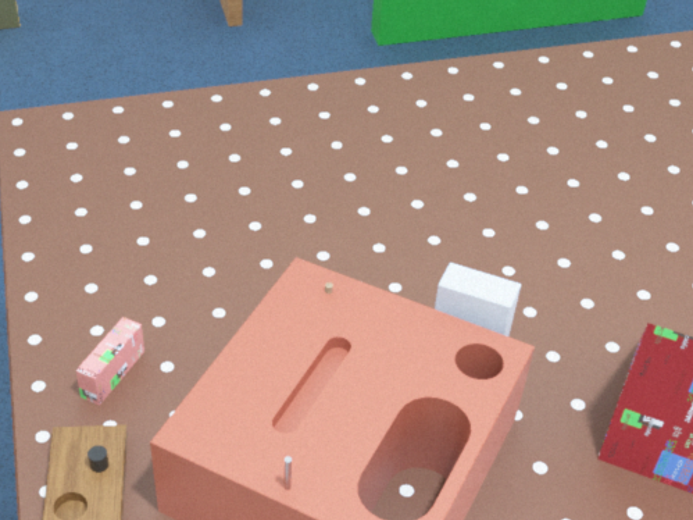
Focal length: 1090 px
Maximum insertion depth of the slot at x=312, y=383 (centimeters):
1.1
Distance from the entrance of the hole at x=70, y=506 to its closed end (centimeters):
1.0
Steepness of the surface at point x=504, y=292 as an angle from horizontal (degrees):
0
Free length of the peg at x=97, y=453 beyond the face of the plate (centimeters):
1.4
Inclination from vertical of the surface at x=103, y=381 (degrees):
0
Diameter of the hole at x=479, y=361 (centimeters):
3.3
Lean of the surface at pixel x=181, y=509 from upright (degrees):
0
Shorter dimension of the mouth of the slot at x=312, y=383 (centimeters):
1.8
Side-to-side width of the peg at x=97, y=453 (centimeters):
1.3
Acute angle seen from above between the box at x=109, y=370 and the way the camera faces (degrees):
23
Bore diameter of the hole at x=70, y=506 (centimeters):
2.3
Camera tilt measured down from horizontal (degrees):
43
